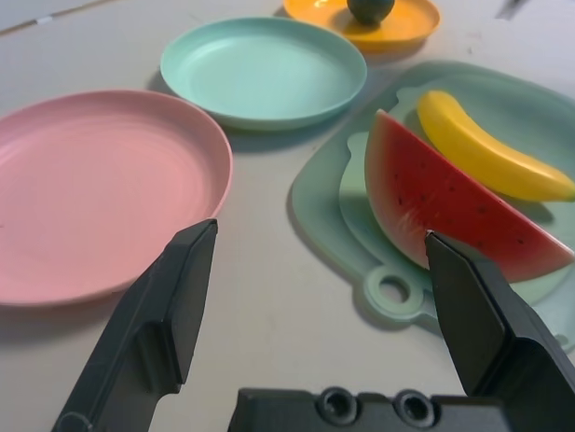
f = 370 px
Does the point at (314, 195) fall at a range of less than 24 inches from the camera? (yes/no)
yes

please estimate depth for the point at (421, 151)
8.5 inches

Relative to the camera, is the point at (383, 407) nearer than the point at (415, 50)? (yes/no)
yes

